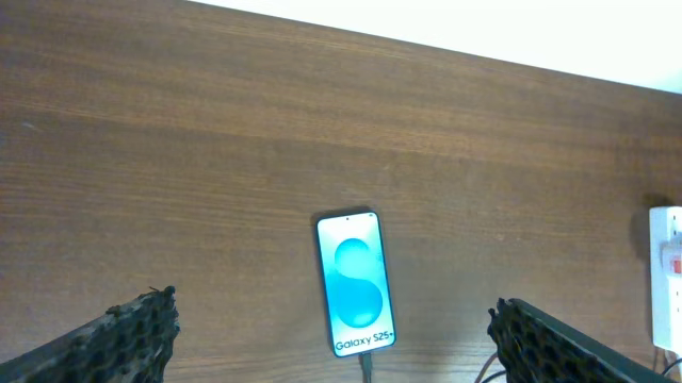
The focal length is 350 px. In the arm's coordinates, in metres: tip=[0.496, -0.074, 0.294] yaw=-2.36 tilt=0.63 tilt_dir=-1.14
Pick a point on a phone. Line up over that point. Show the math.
Phone: at (348, 230)
Going straight down, the gripper lands at: (273, 256)
Offset right in the picture: about 0.083 m
Offset up in the picture: about 0.029 m
Picture right, in the arm's axes = (cos(yaw), sin(yaw)) = (cos(-2.36), sin(-2.36)) = (-0.710, -0.704)
Picture up, in the arm's axes = (-sin(yaw), cos(yaw)) = (0.704, -0.710)
Move = offset right * picture right + offset up * picture up = 0.083 * (-0.710, -0.704) + 0.029 * (0.704, -0.710) = (-0.039, -0.079) m
Goal = tip + move = (0.496, -0.074) + (-0.039, -0.079) = (0.457, -0.153) m
Length of the move = sqrt((-0.039)^2 + (-0.079)^2) = 0.088 m
Lined up already (within 0.02 m)? 0.088 >= 0.02, so no
